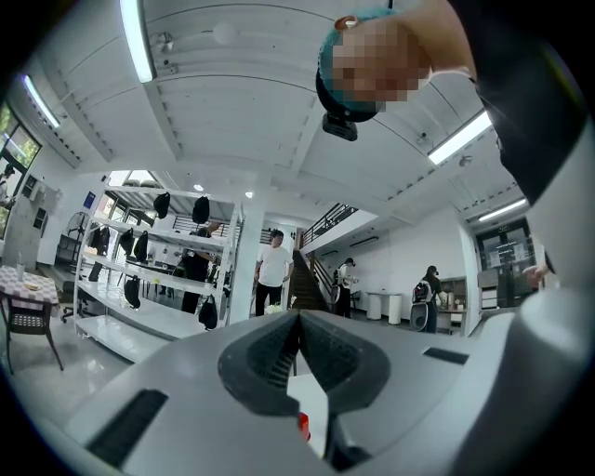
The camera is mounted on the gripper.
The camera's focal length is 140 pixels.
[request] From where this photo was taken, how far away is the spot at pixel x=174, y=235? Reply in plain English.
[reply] It's 1.03 meters away.
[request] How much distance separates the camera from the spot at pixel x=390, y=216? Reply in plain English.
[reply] Looks like 2.60 meters.
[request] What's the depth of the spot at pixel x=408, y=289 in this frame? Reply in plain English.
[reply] Somewhere near 2.77 meters.
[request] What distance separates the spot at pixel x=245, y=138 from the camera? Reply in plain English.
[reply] Roughly 1.59 meters.
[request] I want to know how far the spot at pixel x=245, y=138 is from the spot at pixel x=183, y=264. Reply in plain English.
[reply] roughly 1.98 meters
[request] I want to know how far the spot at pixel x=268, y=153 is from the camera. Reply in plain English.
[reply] 1.85 meters or so.
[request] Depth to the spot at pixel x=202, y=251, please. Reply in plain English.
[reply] I'd say 1.65 meters.
